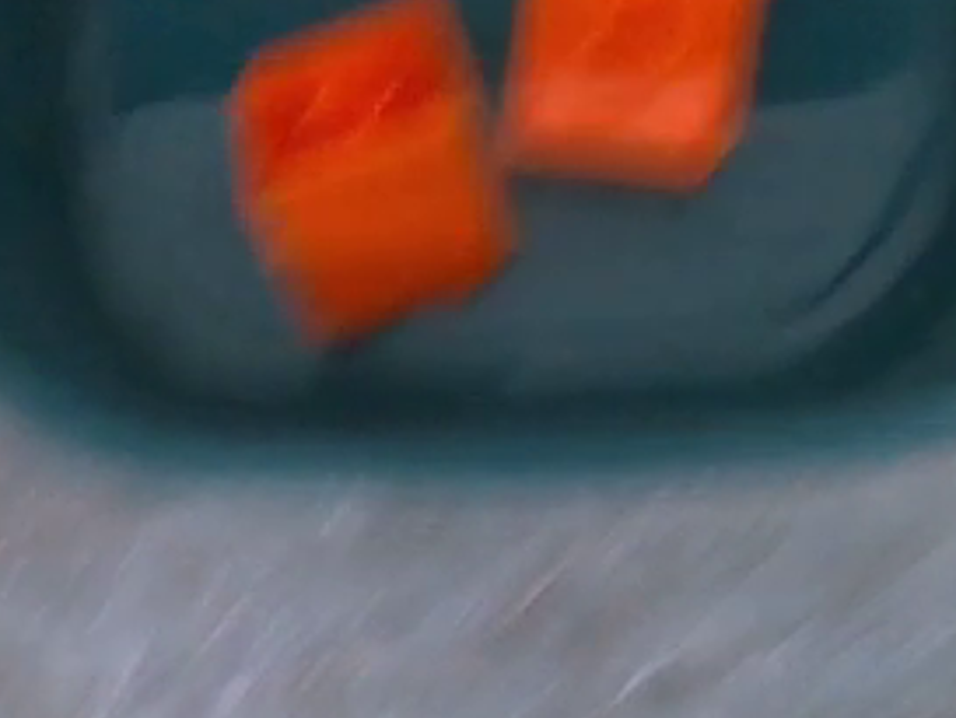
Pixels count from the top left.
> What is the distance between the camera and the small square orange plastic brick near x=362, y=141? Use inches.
7.7 inches
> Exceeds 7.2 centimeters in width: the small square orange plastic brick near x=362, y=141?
no
